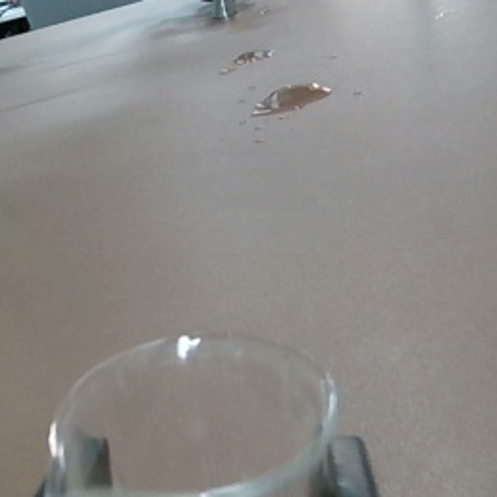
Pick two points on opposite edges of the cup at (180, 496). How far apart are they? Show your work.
Actual size ~ 5.1 cm
Edge pixels: (45, 496), (330, 496)
Apparent size = 330 - 45 = 285 px
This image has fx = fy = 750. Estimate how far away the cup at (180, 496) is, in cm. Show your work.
Depth = focal length * actual size / apparent size = 750 * 5.1 / 285 = 13.4 cm
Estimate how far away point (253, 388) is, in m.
0.161
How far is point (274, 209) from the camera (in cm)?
42.1
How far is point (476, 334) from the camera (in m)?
0.270
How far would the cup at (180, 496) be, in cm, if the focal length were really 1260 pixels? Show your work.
Depth = focal length * actual size / apparent size = 1260 * 5.1 / 285 = 22.5 cm
